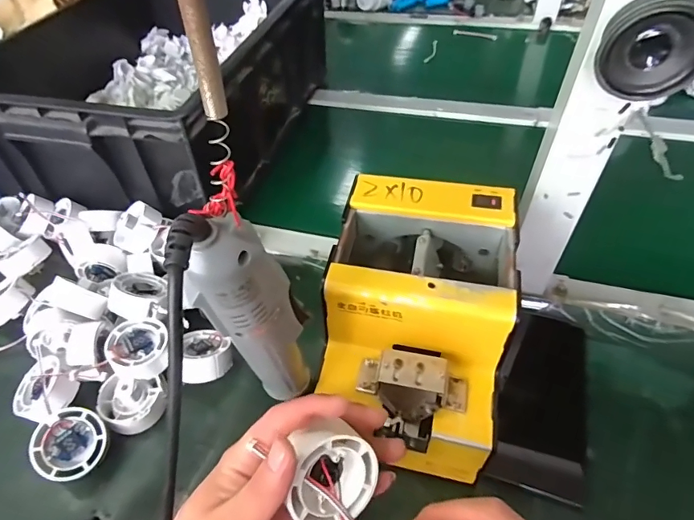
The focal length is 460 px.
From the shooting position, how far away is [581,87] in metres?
0.318

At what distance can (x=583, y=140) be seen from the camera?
341 mm

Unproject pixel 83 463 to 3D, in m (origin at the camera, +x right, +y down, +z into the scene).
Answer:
(-0.208, 0.161, 0.350)

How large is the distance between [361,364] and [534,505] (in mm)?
168

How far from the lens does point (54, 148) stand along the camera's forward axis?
0.506m

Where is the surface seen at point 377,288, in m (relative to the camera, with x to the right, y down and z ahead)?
(0.020, 0.019, 0.308)

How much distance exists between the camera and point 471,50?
1.113m

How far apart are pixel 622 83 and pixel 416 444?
0.843 feet

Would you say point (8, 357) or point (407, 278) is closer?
point (407, 278)

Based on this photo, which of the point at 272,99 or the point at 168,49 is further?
the point at 168,49

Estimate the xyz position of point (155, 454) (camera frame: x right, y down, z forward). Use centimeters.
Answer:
(-16.1, 16.4, 37.7)

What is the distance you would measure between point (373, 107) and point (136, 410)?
0.572 meters

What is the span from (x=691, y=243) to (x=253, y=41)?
62.8 cm

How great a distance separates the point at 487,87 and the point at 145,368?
105.9 cm

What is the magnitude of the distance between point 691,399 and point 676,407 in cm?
1.4

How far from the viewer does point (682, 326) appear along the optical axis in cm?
43.7

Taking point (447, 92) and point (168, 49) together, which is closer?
point (168, 49)

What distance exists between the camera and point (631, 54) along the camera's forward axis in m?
0.274

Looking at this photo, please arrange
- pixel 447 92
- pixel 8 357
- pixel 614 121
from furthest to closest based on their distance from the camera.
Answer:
pixel 447 92 > pixel 8 357 > pixel 614 121

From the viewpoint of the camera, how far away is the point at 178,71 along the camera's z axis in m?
0.685

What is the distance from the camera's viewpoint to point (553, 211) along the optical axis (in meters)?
0.388

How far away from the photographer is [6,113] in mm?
468

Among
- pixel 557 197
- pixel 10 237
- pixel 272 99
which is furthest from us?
pixel 272 99
